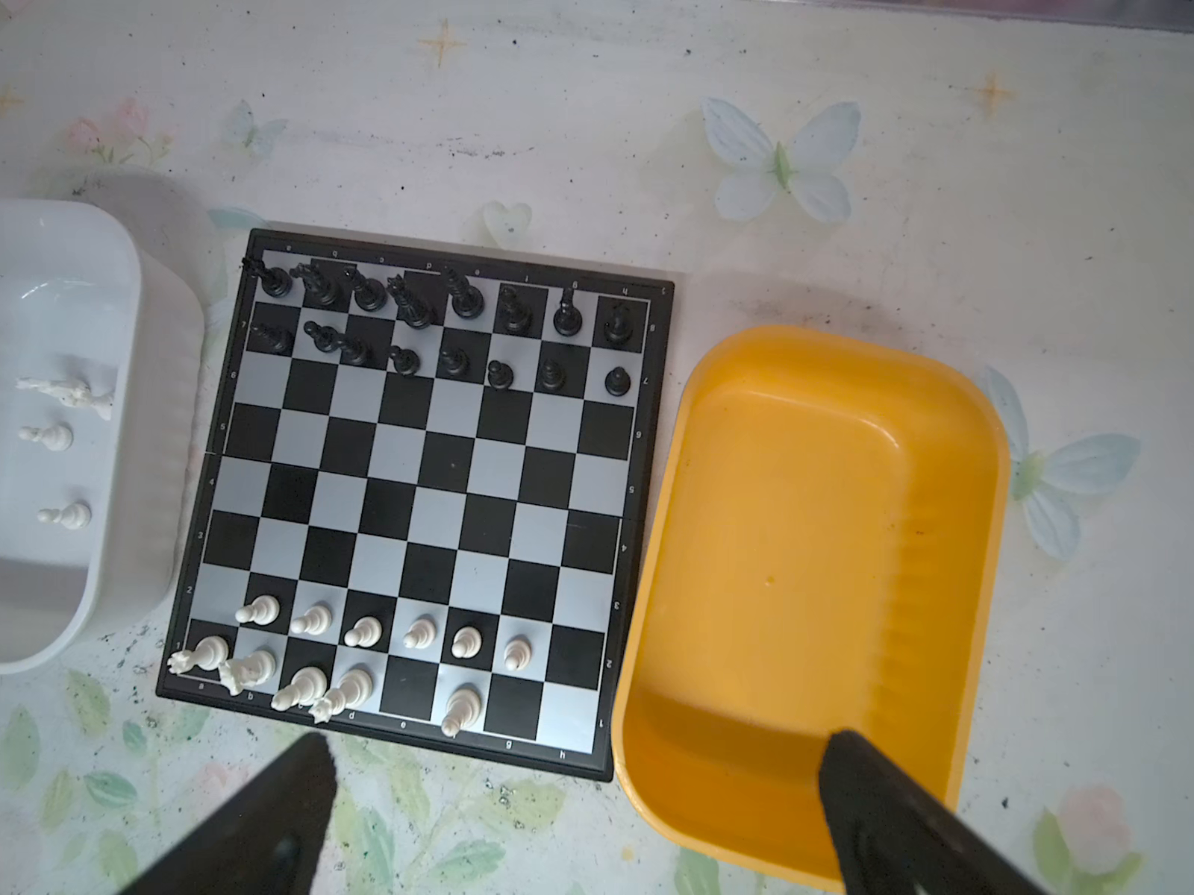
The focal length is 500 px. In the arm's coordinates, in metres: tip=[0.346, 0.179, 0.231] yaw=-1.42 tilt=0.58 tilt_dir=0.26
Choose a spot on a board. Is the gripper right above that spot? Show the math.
Board: at (395, 498)
Going straight down, the gripper lands at: (596, 601)
Offset right in the image ≈ -0.124 m
Offset up in the image ≈ 0.058 m
Image right, in the arm's axes = (cos(yaw), sin(yaw)) = (cos(-1.42), sin(-1.42)) = (0.150, -0.989)
Image up, in the arm's axes = (-sin(yaw), cos(yaw)) = (0.989, 0.150)
Move = offset right × image right + offset up × image up = -0.124 × (0.150, -0.989) + 0.058 × (0.989, 0.150) = (0.039, 0.131) m
Goal = tip + move = (0.346, 0.179) + (0.039, 0.131) = (0.385, 0.310) m
Length of the move = √(0.039² + 0.131²) = 0.137 m
Lined up (within 0.02 m)? 0.137 ≥ 0.02, so no
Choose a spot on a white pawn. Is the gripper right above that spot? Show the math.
White pawn: at (211, 650)
Going straight down, the gripper lands at: (596, 601)
Offset right in the image ≈ -0.228 m
Offset up in the image ≈ -0.025 m
Image right, in the arm's axes = (cos(yaw), sin(yaw)) = (cos(-1.42), sin(-1.42)) = (0.150, -0.989)
Image up, in the arm's axes = (-sin(yaw), cos(yaw)) = (0.989, 0.150)
Move = offset right × image right + offset up × image up = -0.228 × (0.150, -0.989) + (-0.025) × (0.989, 0.150) = (-0.059, 0.222) m
Goal = tip + move = (0.346, 0.179) + (-0.059, 0.222) = (0.287, 0.401) m
Length of the move = √((-0.059)² + 0.222²) = 0.230 m
Lined up (within 0.02 m)? 0.230 ≥ 0.02, so no
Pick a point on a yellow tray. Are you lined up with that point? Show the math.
Yellow tray: at (818, 576)
Going straight down, the gripper lands at: (596, 601)
Offset right in the image ≈ 0.135 m
Offset up in the image ≈ 0.013 m
Image right, in the arm's axes = (cos(yaw), sin(yaw)) = (cos(-1.42), sin(-1.42)) = (0.150, -0.989)
Image up, in the arm's axes = (-sin(yaw), cos(yaw)) = (0.989, 0.150)
Move = offset right × image right + offset up × image up = 0.135 × (0.150, -0.989) + 0.013 × (0.989, 0.150) = (0.033, -0.132) m
Goal = tip + move = (0.346, 0.179) + (0.033, -0.132) = (0.379, 0.047) m
Length of the move = √(0.033² + (-0.132)²) = 0.136 m
Lined up (within 0.02 m)? 0.136 ≥ 0.02, so no
